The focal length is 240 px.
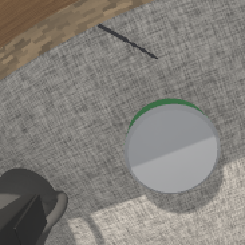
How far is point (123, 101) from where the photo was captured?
0.753 feet

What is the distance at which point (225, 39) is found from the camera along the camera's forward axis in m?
0.203

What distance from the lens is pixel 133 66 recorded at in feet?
0.721

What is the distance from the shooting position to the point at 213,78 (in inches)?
8.45

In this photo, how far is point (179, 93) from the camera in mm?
222

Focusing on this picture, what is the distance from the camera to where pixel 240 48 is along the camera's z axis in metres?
0.204

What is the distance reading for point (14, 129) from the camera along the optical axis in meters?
0.249
